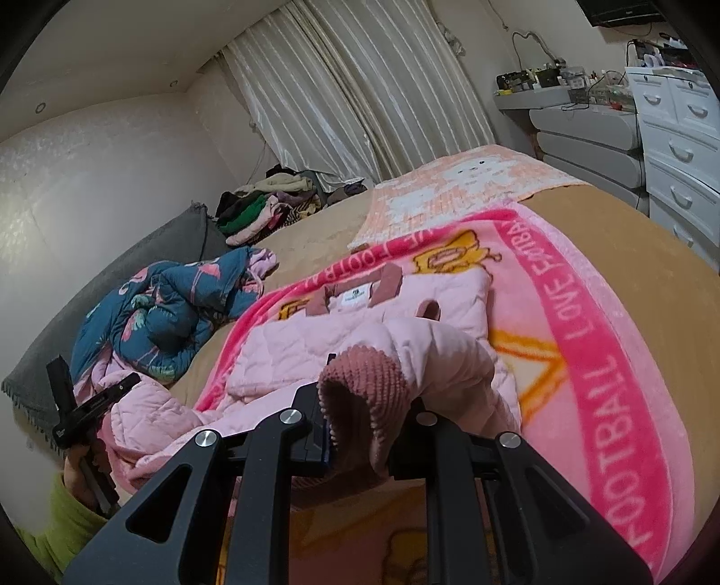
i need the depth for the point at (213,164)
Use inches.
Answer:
100.9
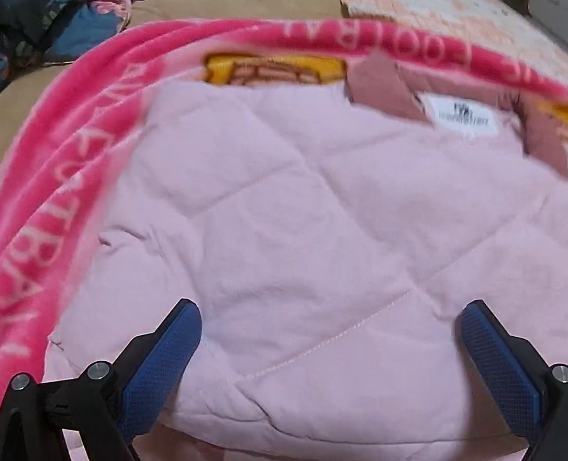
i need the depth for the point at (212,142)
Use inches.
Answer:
6.3
